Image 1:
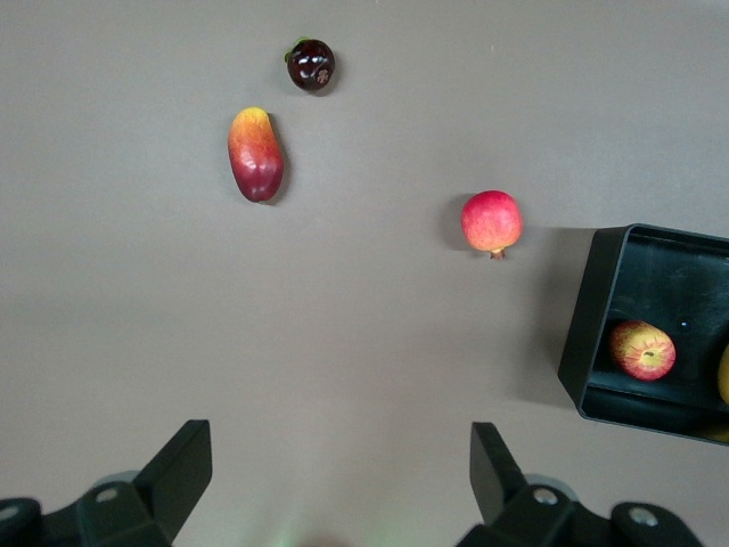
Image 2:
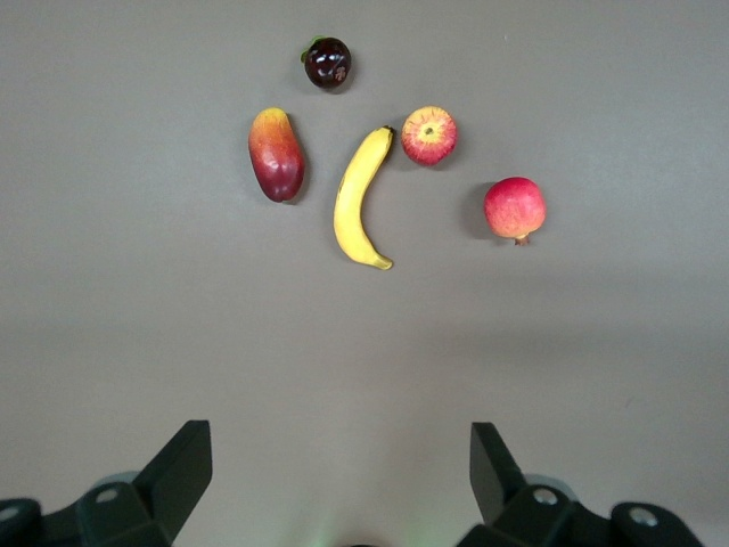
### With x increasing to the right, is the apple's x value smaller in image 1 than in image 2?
no

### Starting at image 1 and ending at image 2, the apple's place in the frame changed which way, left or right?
left

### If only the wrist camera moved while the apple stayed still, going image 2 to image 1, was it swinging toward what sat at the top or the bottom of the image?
the top

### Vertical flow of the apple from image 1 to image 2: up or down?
up

